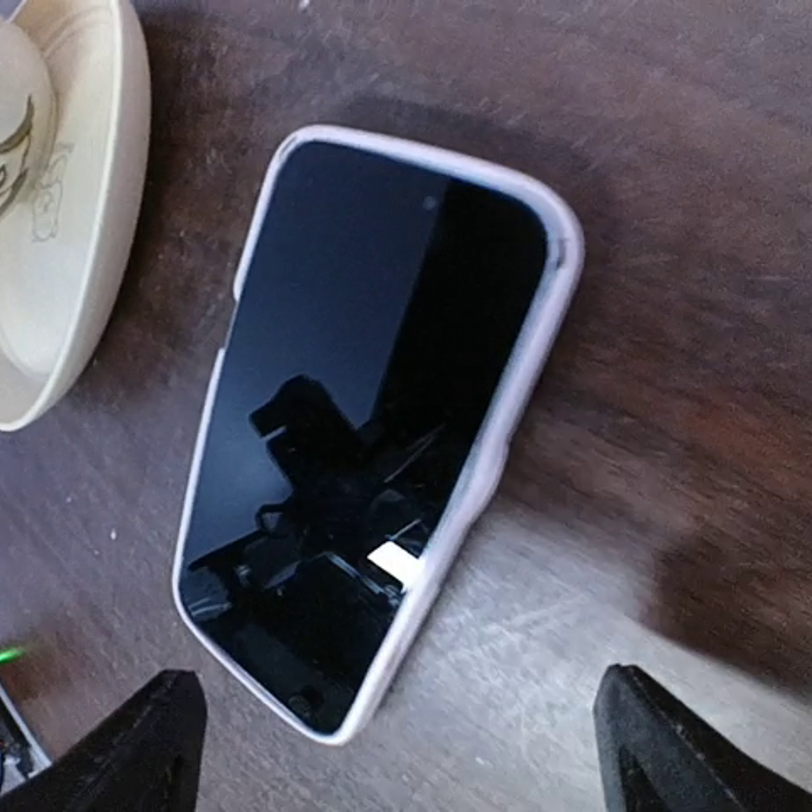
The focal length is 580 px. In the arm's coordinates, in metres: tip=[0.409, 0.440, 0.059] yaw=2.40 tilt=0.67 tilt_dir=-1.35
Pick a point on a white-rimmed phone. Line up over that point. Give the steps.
White-rimmed phone: pixel (408, 271)
Where the gripper would land: (489, 629)
Offset right in the picture: about -0.011 m
Offset up in the picture: about 0.079 m
Picture right, in the arm's axes = (cos(yaw), sin(yaw)) = (cos(2.40), sin(2.40)) = (-0.737, 0.675)
Picture up, in the arm's axes = (-sin(yaw), cos(yaw)) = (-0.675, -0.737)
Move = offset right * picture right + offset up * picture up = -0.011 * (-0.737, 0.675) + 0.079 * (-0.675, -0.737) = (-0.045, -0.066) m
New position = tip + move = (0.409, 0.440) + (-0.045, -0.066) = (0.364, 0.374) m
Length of the move = sqrt((-0.045)^2 + (-0.066)^2) = 0.080 m
Lined up to begin with (within 0.02 m)? 0.080 >= 0.02, so no
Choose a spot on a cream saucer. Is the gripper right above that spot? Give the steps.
Cream saucer: pixel (29, 288)
Where the gripper would land: (489, 629)
Offset right in the picture: about -0.213 m
Offset up in the picture: about 0.103 m
Picture right, in the arm's axes = (cos(yaw), sin(yaw)) = (cos(2.40), sin(2.40)) = (-0.737, 0.675)
Picture up, in the arm's axes = (-sin(yaw), cos(yaw)) = (-0.675, -0.737)
Move = offset right * picture right + offset up * picture up = -0.213 * (-0.737, 0.675) + 0.103 * (-0.675, -0.737) = (0.087, -0.220) m
New position = tip + move = (0.409, 0.440) + (0.087, -0.220) = (0.496, 0.220) m
Length of the move = sqrt(0.087^2 + (-0.220)^2) = 0.237 m
Lined up (within 0.02 m)? 0.237 >= 0.02, so no
